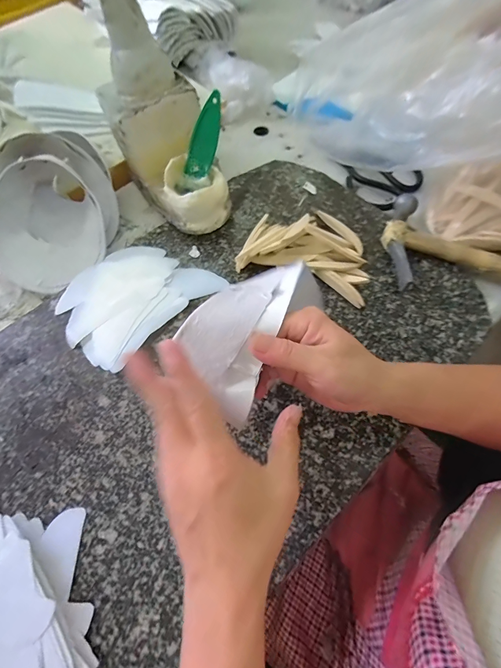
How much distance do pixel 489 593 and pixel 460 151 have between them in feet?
1.376

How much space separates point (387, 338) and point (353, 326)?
0.129 ft

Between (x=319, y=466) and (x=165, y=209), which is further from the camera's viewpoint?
(x=165, y=209)

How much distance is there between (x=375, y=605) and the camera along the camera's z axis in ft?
1.089

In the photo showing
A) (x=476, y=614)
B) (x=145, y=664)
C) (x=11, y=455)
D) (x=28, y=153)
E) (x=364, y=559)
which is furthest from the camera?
(x=28, y=153)

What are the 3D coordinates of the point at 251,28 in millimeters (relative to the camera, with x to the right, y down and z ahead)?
(3, -728, 794)

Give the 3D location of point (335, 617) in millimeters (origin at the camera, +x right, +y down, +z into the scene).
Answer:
(90, 299, 352)

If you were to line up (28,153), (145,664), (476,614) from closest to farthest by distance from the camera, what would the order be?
1. (476,614)
2. (145,664)
3. (28,153)

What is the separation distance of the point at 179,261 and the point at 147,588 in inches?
13.16

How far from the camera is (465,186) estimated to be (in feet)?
1.334

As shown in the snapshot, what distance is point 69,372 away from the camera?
14.21 inches

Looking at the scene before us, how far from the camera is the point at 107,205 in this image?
459mm

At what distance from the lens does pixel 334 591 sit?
0.366 m

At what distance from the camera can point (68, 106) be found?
528mm

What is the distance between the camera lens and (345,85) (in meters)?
0.575

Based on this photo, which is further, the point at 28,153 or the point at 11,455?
the point at 28,153

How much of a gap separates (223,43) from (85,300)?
0.591 m

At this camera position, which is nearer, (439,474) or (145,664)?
(145,664)

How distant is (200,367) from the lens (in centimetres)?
21.7

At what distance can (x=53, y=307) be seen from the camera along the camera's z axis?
397mm

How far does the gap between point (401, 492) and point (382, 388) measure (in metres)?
0.255

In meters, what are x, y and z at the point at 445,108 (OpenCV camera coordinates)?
(0.220, -0.255, 0.377)

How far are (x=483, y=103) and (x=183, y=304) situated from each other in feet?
1.279
